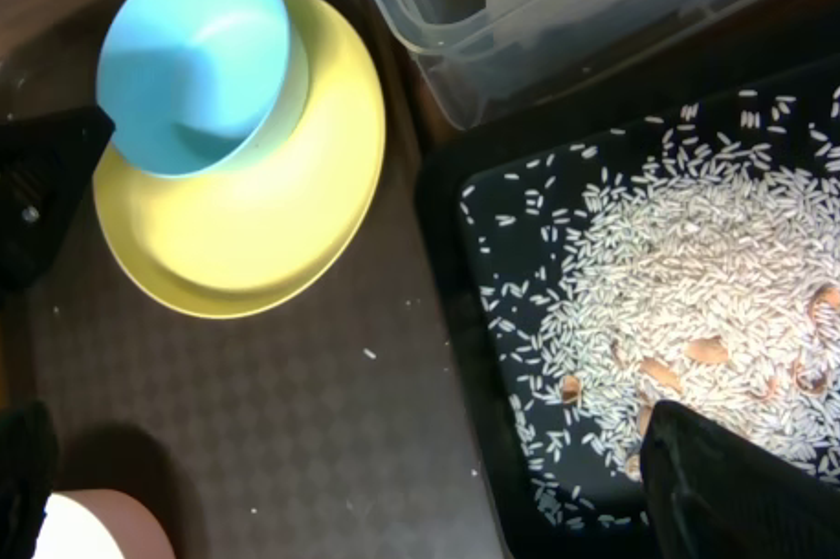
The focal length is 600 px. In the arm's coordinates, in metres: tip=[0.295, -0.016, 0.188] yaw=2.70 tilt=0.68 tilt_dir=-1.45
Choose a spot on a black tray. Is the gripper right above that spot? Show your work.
Black tray: at (637, 96)
Going straight down, the gripper lands at: (511, 361)
Gap right in the image ≈ 0.058 m
Gap up in the image ≈ 0.116 m
Image right, in the arm's axes = (cos(yaw), sin(yaw)) = (cos(2.70), sin(2.70)) = (-0.904, 0.427)
Image up, in the arm's axes = (-sin(yaw), cos(yaw)) = (-0.427, -0.904)
Move = gap right × image right + gap up × image up = 0.058 × (-0.904, 0.427) + 0.116 × (-0.427, -0.904) = (-0.102, -0.080) m
Goal = tip + move = (0.295, -0.016) + (-0.102, -0.080) = (0.193, -0.096) m
Distance to move = √((-0.102)² + (-0.080)²) = 0.130 m
Lined up (within 0.02 m)? 0.130 ≥ 0.02, so no
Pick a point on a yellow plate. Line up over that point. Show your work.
Yellow plate: at (226, 239)
Going straight down, the gripper lands at: (511, 361)
Gap right in the image ≈ -0.151 m
Gap up in the image ≈ 0.062 m
Image right, in the arm's axes = (cos(yaw), sin(yaw)) = (cos(2.70), sin(2.70)) = (-0.904, 0.427)
Image up, in the arm's axes = (-sin(yaw), cos(yaw)) = (-0.427, -0.904)
Move = gap right × image right + gap up × image up = -0.151 × (-0.904, 0.427) + 0.062 × (-0.427, -0.904) = (0.110, -0.121) m
Goal = tip + move = (0.295, -0.016) + (0.110, -0.121) = (0.405, -0.137) m
Distance to move = √(0.110² + (-0.121)²) = 0.164 m
Lined up before moving (within 0.02 m)? 0.164 ≥ 0.02, so no
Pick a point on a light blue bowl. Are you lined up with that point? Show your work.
Light blue bowl: at (202, 63)
Going straight down, the gripper lands at: (511, 361)
Gap right in the image ≈ -0.169 m
Gap up in the image ≈ 0.167 m
Image right, in the arm's axes = (cos(yaw), sin(yaw)) = (cos(2.70), sin(2.70)) = (-0.904, 0.427)
Image up, in the arm's axes = (-sin(yaw), cos(yaw)) = (-0.427, -0.904)
Move = gap right × image right + gap up × image up = -0.169 × (-0.904, 0.427) + 0.167 × (-0.427, -0.904) = (0.081, -0.223) m
Goal = tip + move = (0.295, -0.016) + (0.081, -0.223) = (0.376, -0.239) m
Distance to move = √(0.081² + (-0.223)²) = 0.237 m
Lined up (within 0.02 m)? 0.237 ≥ 0.02, so no
